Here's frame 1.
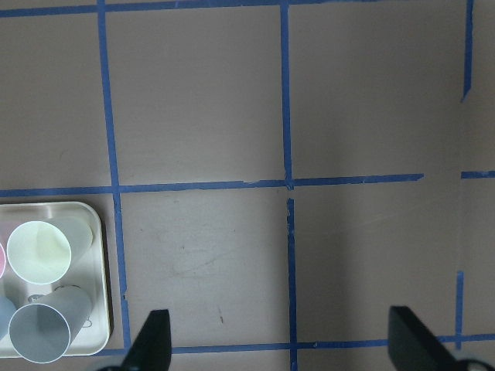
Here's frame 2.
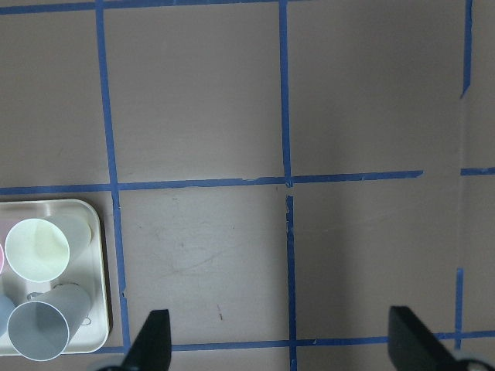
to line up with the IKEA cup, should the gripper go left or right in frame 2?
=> Left.
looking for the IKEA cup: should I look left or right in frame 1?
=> Left.
